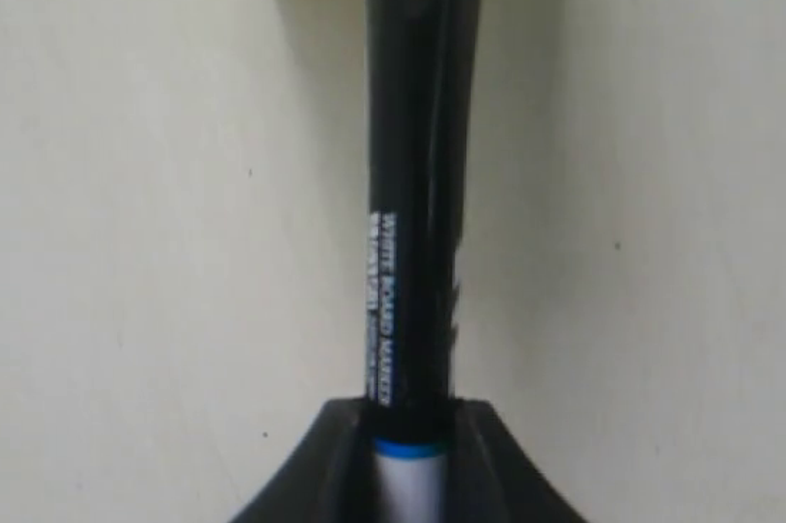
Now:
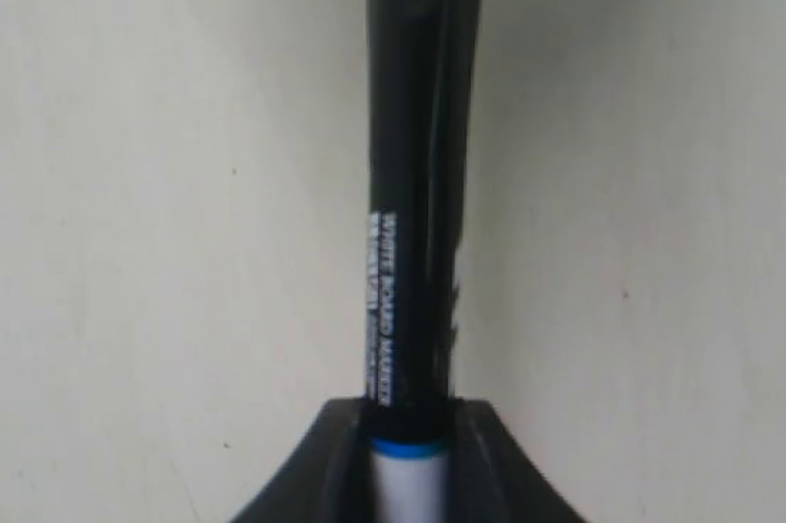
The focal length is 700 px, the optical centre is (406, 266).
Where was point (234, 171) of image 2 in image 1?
[253, 149]
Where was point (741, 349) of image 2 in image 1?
[740, 263]
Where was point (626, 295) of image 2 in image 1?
[627, 223]
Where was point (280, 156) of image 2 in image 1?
[293, 128]
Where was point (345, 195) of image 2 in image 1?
[357, 159]
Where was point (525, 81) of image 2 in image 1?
[512, 29]
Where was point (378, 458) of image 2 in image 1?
moved
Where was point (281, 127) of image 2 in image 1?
[292, 101]
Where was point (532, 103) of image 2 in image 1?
[521, 49]
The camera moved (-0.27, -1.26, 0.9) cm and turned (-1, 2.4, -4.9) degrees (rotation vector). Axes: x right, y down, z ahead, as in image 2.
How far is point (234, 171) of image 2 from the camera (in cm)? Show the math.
Same point in image 1: (253, 149)
Lens distortion: small
With the camera's turn undone = (253, 149) rotated by (1, -2.4, 4.9) degrees = (233, 121)
Shift in y = 121 - 171 = -50 px
Pixels from centre = 121 - 266 = -145 px
Depth = (focal length × move down - pixels from centre × move ahead) / shift = (700 × (-1.26) - (-145) × 0.9) / (-50) = (-882 - (-130.5)) / (-50) = -751.5 / (-50) = 15.0 cm
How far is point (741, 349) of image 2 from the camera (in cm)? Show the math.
Same point in image 1: (740, 263)
Lens distortion: small
With the camera's turn undone = (740, 263) rotated by (1, -2.4, 4.9) degrees = (704, 278)
Shift in y = 278 - 349 = -71 px
Pixels from centre = 278 - 266 = 12 px
Depth = (focal length × move down - pixels from centre × move ahead) / shift = (700 × (-1.26) - 12 × 0.9) / (-71) = (-882 - 10.8) / (-71) = -892.8 / (-71) = 12.6 cm
